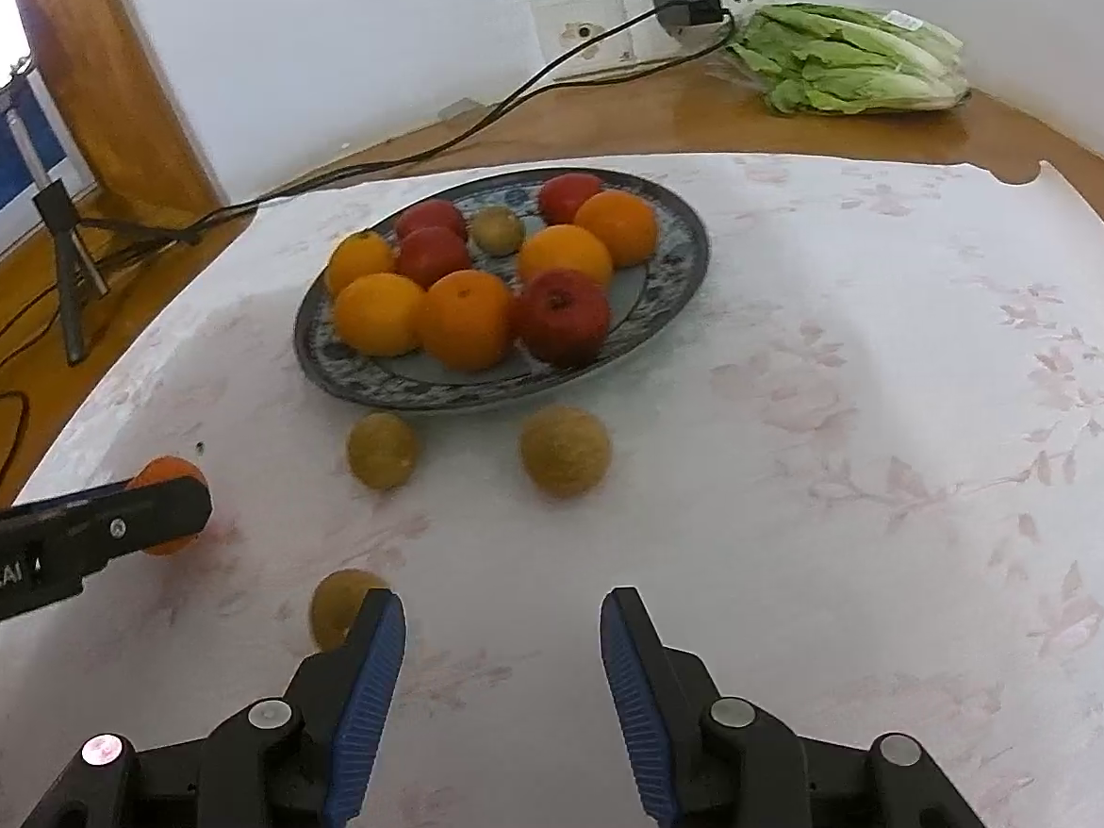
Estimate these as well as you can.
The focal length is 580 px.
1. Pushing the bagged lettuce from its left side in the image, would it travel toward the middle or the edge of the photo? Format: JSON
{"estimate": "the edge"}
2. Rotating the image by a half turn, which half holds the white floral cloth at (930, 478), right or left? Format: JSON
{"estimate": "left"}
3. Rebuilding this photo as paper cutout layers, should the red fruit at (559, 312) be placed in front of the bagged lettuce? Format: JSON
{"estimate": "yes"}
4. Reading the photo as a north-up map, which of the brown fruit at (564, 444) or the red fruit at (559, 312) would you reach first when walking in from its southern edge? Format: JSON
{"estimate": "the brown fruit"}
